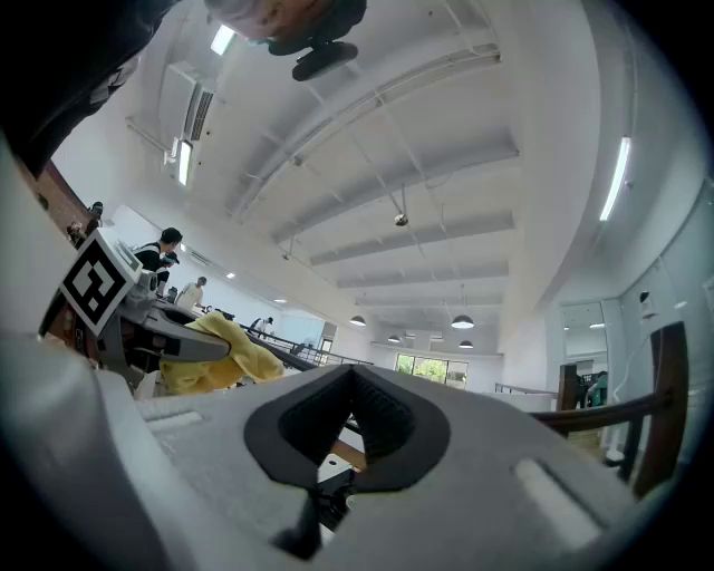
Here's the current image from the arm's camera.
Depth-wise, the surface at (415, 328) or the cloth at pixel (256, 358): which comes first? The cloth at pixel (256, 358)
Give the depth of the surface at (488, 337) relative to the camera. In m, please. ~4.920 m
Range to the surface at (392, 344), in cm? ~592.3 cm
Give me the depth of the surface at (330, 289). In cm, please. ~583.0 cm
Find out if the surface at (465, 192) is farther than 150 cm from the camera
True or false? True
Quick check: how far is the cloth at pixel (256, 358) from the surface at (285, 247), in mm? ~4990 mm
